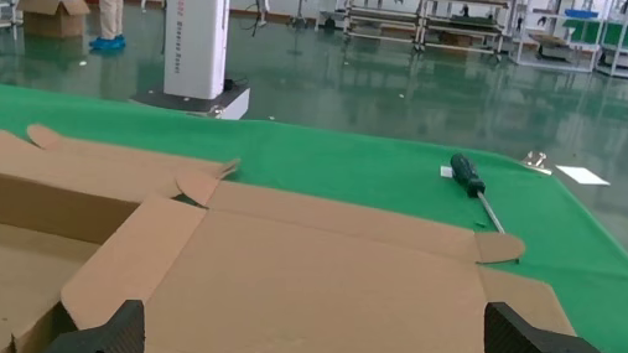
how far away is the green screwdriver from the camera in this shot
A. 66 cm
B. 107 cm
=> A.
